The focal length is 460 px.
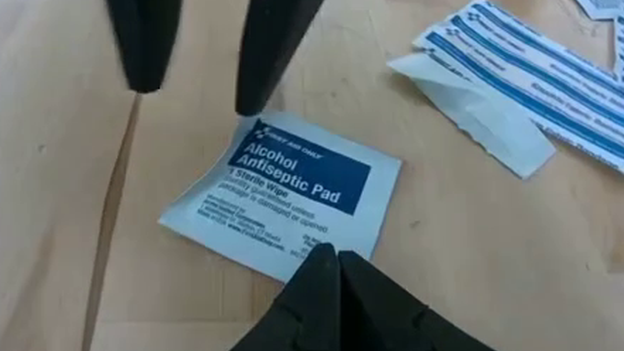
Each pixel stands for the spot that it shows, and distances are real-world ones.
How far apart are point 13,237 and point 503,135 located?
0.472ft

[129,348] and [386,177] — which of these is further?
[386,177]

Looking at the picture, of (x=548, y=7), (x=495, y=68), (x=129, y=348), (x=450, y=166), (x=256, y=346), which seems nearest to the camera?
(x=256, y=346)

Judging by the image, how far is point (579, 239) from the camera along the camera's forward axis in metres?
0.132

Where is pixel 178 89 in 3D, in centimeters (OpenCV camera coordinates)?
(-4.1, -2.7, 14.2)

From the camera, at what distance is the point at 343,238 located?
0.390 ft

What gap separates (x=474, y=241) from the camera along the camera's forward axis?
0.126 metres

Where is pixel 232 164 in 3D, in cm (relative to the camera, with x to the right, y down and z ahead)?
(-2.2, -0.3, 12.7)

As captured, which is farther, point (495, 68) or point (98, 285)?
point (495, 68)

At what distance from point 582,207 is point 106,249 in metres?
0.135

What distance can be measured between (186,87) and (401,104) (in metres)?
0.070

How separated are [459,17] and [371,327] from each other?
6.13 inches

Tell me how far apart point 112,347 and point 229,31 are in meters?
0.112

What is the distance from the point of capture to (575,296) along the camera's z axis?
0.395 ft

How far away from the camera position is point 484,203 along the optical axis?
0.441 ft

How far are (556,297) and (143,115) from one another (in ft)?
0.407

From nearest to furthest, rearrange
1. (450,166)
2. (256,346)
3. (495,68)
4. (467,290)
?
(256,346) < (467,290) < (450,166) < (495,68)

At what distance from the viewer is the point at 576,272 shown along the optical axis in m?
0.125

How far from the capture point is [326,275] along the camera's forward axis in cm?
8.9

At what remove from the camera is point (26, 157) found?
0.118 m

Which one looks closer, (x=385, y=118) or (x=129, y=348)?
(x=129, y=348)

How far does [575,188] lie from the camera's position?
144mm

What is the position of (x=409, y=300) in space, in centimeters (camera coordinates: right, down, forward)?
(1.7, 2.1, 7.8)
